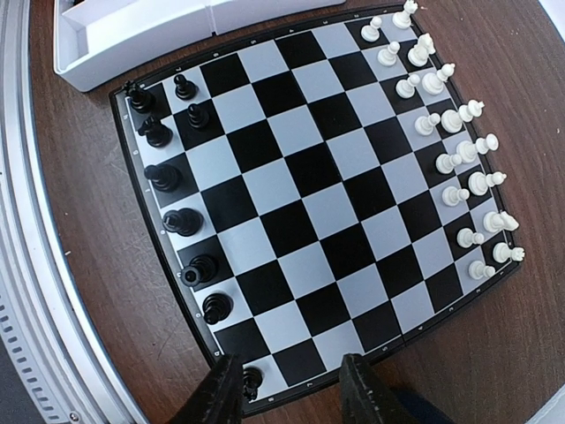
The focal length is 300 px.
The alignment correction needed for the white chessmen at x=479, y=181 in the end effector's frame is 15.6 centimetres right and 2.4 centimetres up.
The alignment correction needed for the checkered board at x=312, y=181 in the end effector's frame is 1.6 centimetres right and 2.1 centimetres up.
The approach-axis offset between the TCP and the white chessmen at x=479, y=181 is 14.0 centimetres.
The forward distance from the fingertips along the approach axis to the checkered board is 13.6 centimetres.
